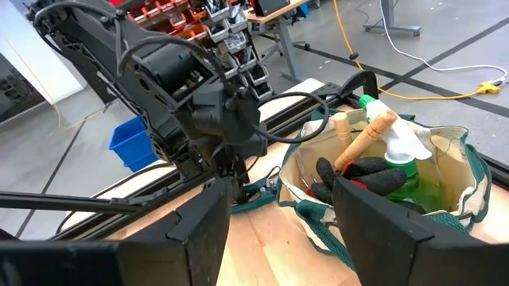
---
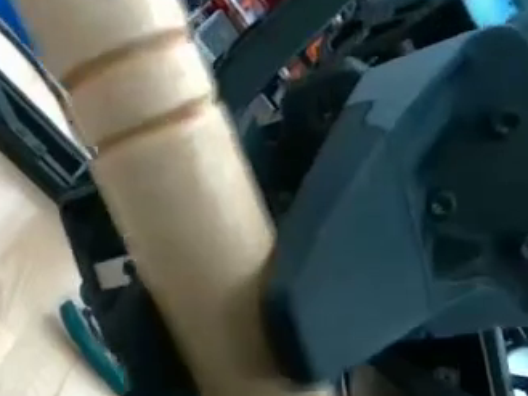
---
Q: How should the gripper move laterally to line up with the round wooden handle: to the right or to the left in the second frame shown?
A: left
